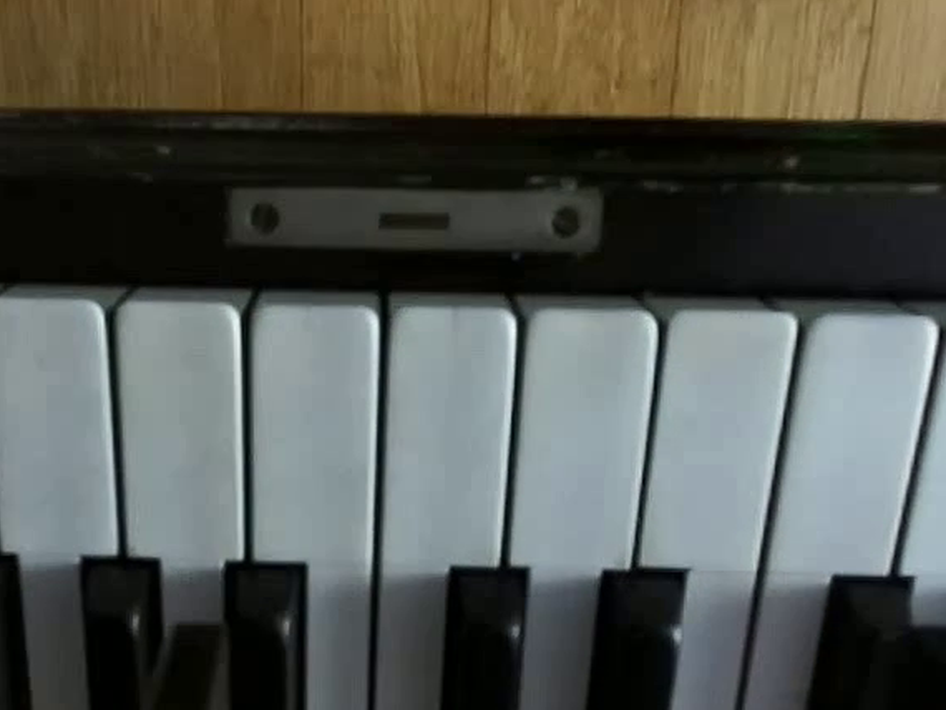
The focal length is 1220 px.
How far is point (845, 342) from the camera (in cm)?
20.7
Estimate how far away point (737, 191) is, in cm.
21.8
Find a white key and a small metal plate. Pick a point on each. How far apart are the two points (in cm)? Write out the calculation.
White key: at (448, 334), depth ≈ 20.9 cm
Small metal plate: at (292, 218), depth ≈ 22.2 cm
Gap in the image plane ≈ 3.6 cm
Depth gap = 22.2 − 20.9 = 1.3 cm
Distance = √(gap in the image plane² + depth gap²) = √(3.6² + 1.3²) = 3.8 cm
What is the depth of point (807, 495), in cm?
21.7
